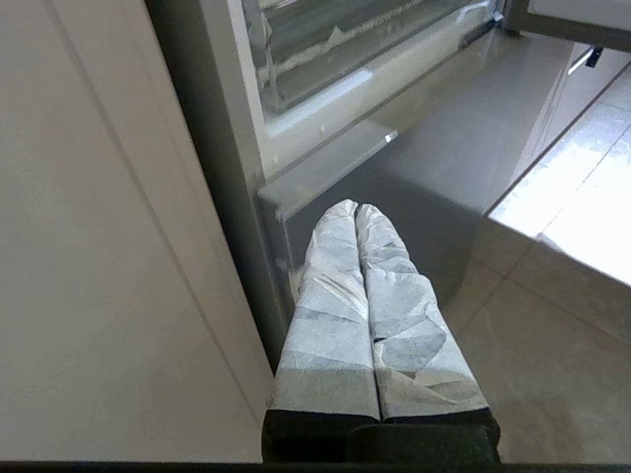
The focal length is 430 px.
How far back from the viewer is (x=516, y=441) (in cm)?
100.5

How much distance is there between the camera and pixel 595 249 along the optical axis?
136.2cm

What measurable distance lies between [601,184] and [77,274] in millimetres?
1711

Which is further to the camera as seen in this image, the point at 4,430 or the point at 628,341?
the point at 628,341

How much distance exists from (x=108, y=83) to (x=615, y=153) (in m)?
1.87

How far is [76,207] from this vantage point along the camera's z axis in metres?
0.41

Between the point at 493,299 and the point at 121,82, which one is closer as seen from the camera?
the point at 121,82

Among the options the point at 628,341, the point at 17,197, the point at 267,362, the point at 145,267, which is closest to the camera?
the point at 17,197

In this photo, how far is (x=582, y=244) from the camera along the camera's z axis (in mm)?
1379

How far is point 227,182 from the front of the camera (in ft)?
1.78

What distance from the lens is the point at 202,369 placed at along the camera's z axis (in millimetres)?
698

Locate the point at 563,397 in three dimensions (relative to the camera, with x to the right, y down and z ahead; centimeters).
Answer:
(63.0, 40.8, 107.0)

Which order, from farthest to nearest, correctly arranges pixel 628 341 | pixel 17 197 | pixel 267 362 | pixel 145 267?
pixel 628 341, pixel 267 362, pixel 145 267, pixel 17 197

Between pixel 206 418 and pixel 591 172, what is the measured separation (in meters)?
1.60

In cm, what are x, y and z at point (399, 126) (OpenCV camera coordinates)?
(11.8, -15.4, 59.9)

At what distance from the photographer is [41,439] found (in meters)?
0.52

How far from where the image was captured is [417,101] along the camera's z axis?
0.63 metres

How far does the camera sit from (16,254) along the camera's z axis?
15.43 inches

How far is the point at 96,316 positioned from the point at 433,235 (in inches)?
26.41

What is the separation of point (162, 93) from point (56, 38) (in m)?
0.10

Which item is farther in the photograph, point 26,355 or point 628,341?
point 628,341

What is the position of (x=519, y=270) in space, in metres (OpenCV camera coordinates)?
(0.631, 0.107, 1.315)

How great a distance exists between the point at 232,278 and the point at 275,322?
13.9cm
